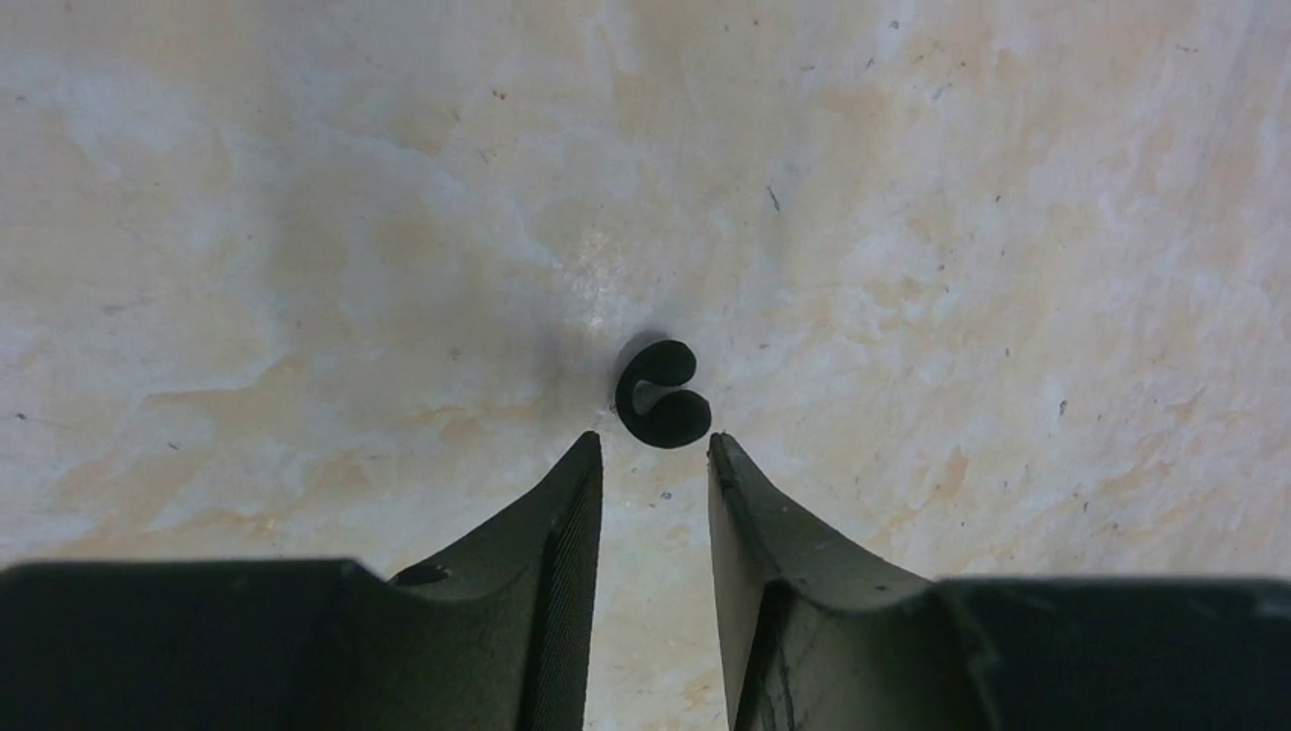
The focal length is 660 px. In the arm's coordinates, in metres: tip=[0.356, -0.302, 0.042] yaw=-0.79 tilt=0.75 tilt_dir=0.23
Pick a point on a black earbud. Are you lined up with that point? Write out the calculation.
Black earbud: at (675, 422)
Spot straight below the gripper: (623, 425)
Gap right in the image ≈ 0.012 m
Gap up in the image ≈ 0.001 m
Image right, in the arm's axes = (cos(yaw), sin(yaw)) = (cos(-0.79), sin(-0.79)) = (0.704, -0.710)
Image up, in the arm's axes = (-sin(yaw), cos(yaw)) = (0.710, 0.704)
Move = gap right × image right + gap up × image up = 0.012 × (0.704, -0.710) + 0.001 × (0.710, 0.704) = (0.009, -0.008) m
Target = tip + move = (0.356, -0.302) + (0.009, -0.008) = (0.365, -0.310) m
Length of the move = √(0.009² + (-0.008)²) = 0.012 m
Lined up (within 0.02 m)? 0.012 < 0.02, so yes
